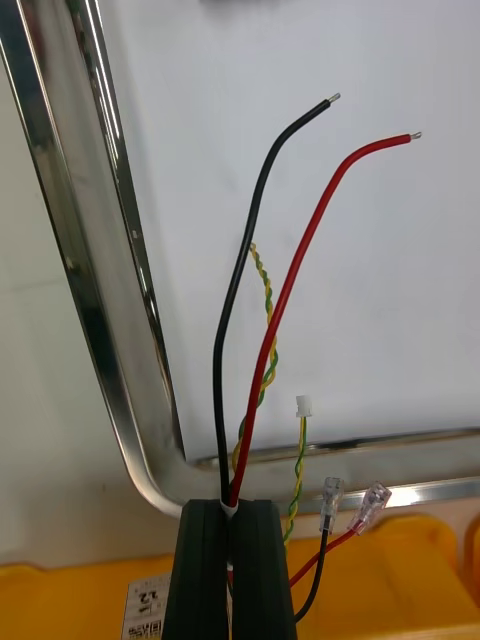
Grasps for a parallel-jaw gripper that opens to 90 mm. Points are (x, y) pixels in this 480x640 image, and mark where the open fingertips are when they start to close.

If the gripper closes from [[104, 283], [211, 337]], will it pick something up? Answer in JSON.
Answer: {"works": false, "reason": "misses"}

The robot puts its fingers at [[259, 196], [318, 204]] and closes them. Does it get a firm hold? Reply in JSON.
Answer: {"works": false, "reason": "misses"}

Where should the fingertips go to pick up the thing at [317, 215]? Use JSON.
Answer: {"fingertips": [[252, 241], [334, 297]]}

